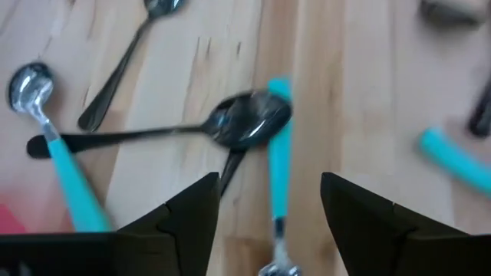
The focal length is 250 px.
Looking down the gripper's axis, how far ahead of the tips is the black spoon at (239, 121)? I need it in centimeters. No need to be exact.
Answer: Approx. 8 cm.
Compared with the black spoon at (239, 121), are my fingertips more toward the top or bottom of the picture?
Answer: Bottom.
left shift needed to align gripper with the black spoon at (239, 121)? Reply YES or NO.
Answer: YES.
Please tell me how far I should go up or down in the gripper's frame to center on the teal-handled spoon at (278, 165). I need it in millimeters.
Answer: Down by 26 mm.
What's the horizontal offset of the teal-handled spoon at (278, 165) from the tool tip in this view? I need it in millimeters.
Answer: Right by 12 mm.
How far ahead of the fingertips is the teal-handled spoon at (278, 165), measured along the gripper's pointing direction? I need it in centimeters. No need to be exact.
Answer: Approx. 7 cm.
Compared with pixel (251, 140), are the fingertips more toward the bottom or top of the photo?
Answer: Bottom.
